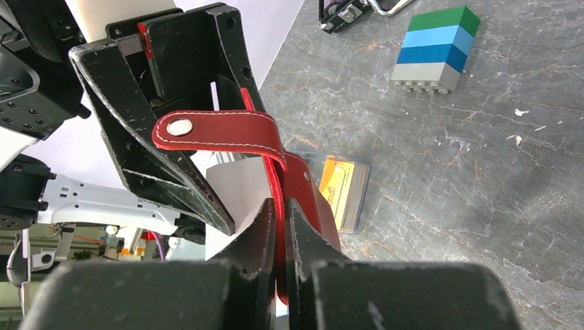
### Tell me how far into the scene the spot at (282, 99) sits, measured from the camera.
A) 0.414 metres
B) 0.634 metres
B)

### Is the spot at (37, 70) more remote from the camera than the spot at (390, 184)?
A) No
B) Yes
A)

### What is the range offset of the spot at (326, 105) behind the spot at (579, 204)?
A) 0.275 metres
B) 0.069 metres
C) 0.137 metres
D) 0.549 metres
A)

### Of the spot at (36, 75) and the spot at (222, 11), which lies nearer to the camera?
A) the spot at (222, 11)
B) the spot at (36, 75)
A)

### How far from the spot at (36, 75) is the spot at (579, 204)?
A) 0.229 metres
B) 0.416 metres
B)

